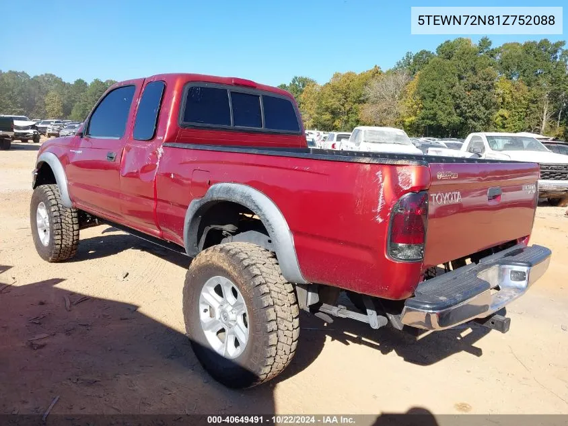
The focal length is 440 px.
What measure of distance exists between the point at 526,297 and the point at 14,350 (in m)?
4.80

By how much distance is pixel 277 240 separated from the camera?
2.54 metres

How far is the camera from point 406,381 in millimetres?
3050

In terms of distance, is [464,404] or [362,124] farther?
[362,124]

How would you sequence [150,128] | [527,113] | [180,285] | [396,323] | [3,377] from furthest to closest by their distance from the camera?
[527,113] → [180,285] → [150,128] → [3,377] → [396,323]

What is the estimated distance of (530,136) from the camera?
1251 centimetres

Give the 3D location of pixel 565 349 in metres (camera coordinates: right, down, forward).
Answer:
(2.28, 1.10, 3.59)

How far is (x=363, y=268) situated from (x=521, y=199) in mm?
1534

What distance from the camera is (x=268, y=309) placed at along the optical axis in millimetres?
2523

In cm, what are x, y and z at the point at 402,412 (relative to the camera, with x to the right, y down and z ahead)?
(72, 121, 270)

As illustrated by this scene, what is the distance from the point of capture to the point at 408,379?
3068 mm

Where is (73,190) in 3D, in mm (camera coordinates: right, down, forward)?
(-2221, -234, 4697)

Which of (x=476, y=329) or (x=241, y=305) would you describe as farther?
(x=476, y=329)

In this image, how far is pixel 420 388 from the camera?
2956 millimetres

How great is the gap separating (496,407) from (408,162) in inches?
69.8

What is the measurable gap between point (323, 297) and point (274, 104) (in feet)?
7.70

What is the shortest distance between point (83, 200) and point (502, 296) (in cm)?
391

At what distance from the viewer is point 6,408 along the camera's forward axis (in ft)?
8.40

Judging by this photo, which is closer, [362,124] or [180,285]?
[180,285]

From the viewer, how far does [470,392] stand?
2933 mm

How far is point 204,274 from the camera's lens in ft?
9.52

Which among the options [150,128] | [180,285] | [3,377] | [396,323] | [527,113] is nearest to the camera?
[396,323]

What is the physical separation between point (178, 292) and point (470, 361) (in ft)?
8.99
